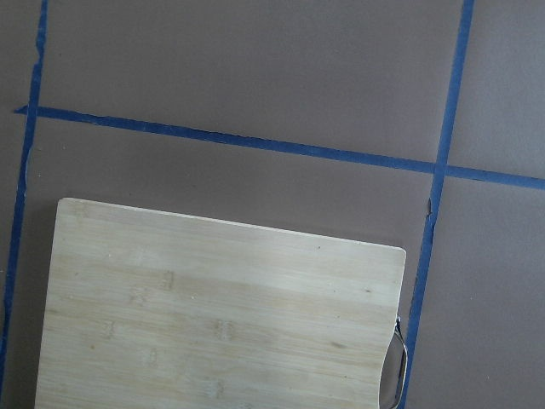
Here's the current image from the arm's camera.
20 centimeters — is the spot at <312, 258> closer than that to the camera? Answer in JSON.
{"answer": false}

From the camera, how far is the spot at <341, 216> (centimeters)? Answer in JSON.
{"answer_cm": 37.9}

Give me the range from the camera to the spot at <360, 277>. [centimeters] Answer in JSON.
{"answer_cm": 36.7}

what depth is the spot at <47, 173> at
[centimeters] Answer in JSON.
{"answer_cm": 38.7}

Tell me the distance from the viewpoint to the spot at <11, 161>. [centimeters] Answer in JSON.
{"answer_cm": 38.8}

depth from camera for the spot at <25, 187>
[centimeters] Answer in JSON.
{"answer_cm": 38.9}

